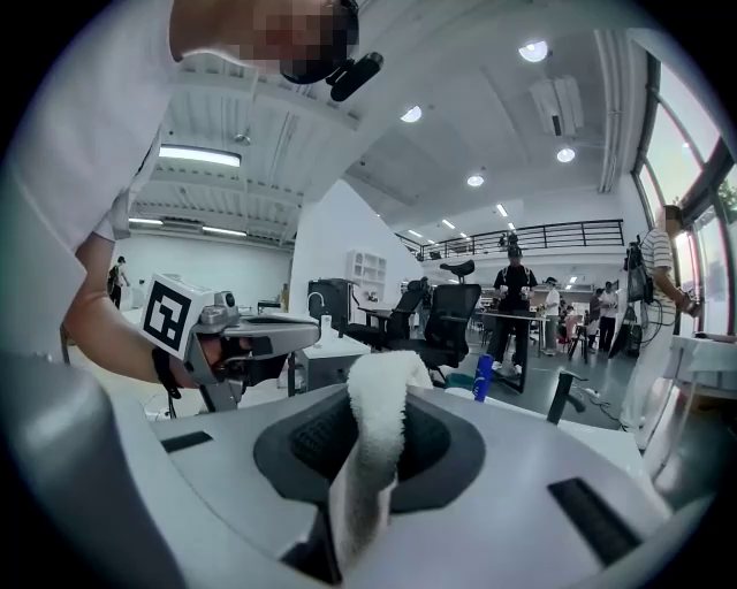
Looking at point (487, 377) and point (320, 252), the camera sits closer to point (487, 377).
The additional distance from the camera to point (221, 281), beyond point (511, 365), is 7.2ft.
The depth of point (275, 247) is 17.2ft.
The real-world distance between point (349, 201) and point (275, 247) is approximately 9.8ft.
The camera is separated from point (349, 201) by 13.3ft.
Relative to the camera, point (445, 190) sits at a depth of 22.0ft.
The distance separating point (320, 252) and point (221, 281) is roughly 12.4ft.
